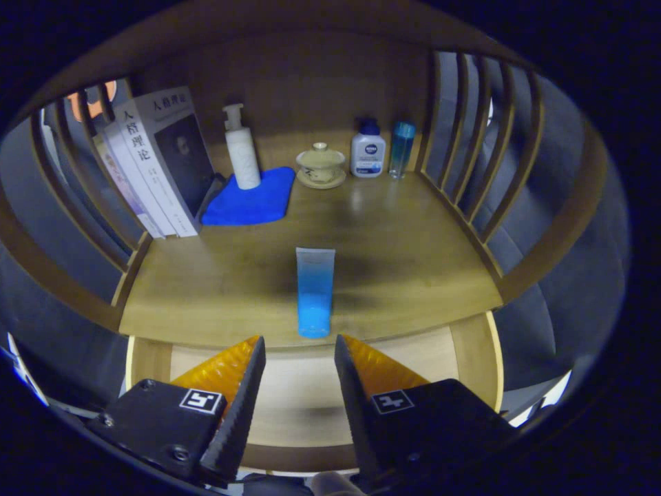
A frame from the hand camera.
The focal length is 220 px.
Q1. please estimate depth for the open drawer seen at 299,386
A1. 24.7 cm

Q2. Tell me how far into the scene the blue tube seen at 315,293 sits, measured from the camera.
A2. 20.6 cm

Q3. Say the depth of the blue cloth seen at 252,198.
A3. 33.6 cm

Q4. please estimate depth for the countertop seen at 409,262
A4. 26.1 cm

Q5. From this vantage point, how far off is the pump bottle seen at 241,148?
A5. 30.5 cm

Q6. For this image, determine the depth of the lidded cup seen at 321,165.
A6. 32.6 cm

